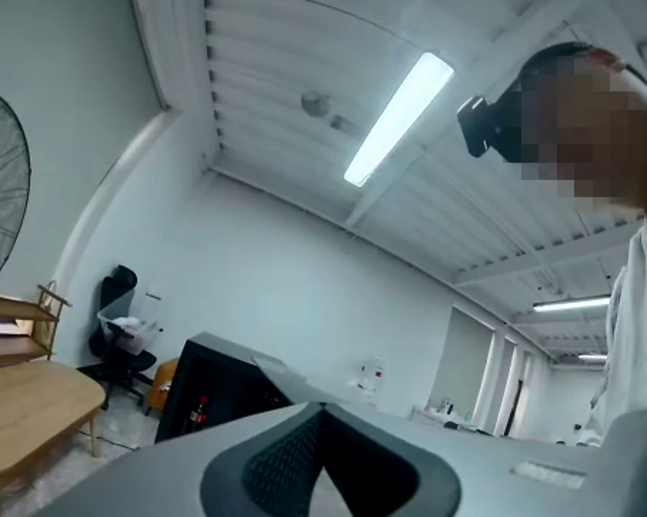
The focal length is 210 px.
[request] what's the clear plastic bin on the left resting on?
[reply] It's resting on a black office chair.
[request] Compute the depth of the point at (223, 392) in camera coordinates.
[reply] 2.3 ft
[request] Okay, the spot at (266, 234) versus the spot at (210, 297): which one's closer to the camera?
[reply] The spot at (210, 297)
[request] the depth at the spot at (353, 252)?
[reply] 9.4 ft
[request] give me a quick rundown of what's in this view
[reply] It's a white-walled indoor room with a corrugated ceiling, seen from a low, tilted angle. There's a wooden table on the left, a dark box-like unit with red items inside near the middle, and a person wearing head-mounted gear on the right. The dark gripper fingers are at the bottom.
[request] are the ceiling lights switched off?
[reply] No, the ceiling lights are on.
